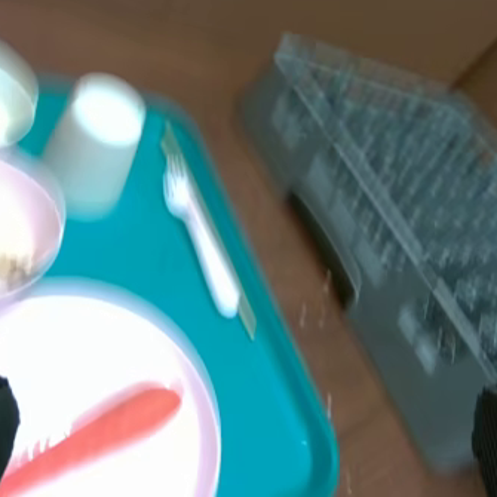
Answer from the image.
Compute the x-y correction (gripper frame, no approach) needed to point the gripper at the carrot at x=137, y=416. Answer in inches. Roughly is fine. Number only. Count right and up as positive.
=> -3, -6
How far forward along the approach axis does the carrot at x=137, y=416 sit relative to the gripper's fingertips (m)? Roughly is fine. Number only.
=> 0.15
